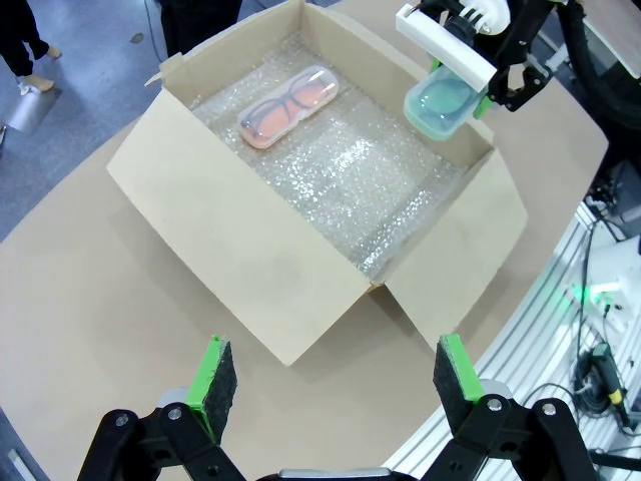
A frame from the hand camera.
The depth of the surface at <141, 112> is 1456 mm.
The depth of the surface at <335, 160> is 490 mm.
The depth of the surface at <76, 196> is 438 mm.
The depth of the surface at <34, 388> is 360 mm.
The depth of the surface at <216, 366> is 115 mm.
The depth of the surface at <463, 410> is 98 mm.
